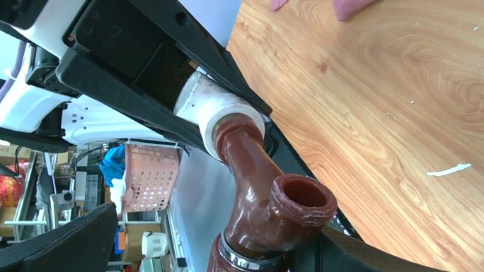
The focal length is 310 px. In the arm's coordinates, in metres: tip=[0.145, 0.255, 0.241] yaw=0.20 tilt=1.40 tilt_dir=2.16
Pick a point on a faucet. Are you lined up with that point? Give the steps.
Faucet: at (254, 177)
Where the gripper would land, going straight down: (465, 225)
Gap right in the image ≈ 0.041 m (measured parallel to the ground, though from here the point appears left of the landing spot)
Gap up in the image ≈ 0.007 m
Image right, in the arm's axes = (cos(yaw), sin(yaw)) = (cos(0.20), sin(0.20)) = (0.980, 0.199)
Image up, in the arm's axes = (-sin(yaw), cos(yaw)) = (-0.199, 0.980)
Move = gap right × image right + gap up × image up = 0.041 × (0.980, 0.199) + 0.007 × (-0.199, 0.980) = (0.039, 0.015) m
New position = tip + move = (0.145, 0.255) + (0.039, 0.015) = (0.184, 0.270) m
Distance to move = √(0.039² + 0.015²) = 0.042 m
Lined up (within 0.02 m)? 0.042 ≥ 0.02, so no
